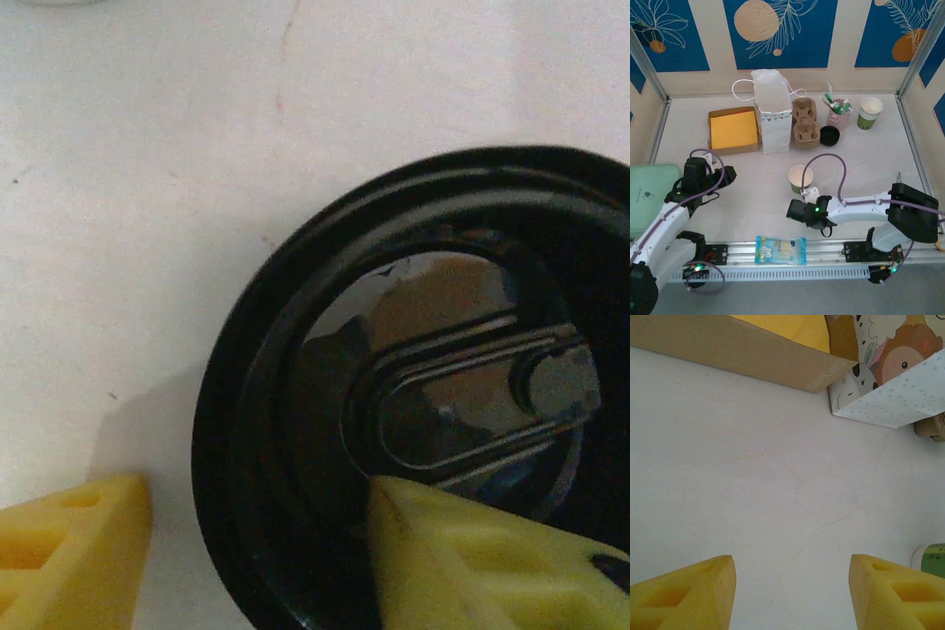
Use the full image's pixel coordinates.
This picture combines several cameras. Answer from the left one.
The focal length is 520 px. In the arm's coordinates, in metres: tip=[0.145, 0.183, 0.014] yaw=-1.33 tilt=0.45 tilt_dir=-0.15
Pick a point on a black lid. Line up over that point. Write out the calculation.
Black lid: pixel (280, 396)
Spot straight below the gripper: (259, 501)
Offset right in the image ~ 0.003 m
Offset up in the image ~ 0.020 m
Image right, in the arm's axes = (cos(yaw), sin(yaw)) = (cos(-1.33), sin(-1.33)) = (0.238, -0.971)
Image up, in the arm's axes = (-sin(yaw), cos(yaw)) = (0.971, 0.238)
Move = offset right * image right + offset up * image up = 0.003 * (0.238, -0.971) + 0.020 * (0.971, 0.238) = (0.020, 0.002) m
New position = tip + move = (0.145, 0.183) + (0.020, 0.002) = (0.165, 0.185) m
Length of the move = sqrt(0.020**2 + 0.002**2) = 0.02010 m
Lined up already (within 0.02 m)? 0.02010 >= 0.02, so no
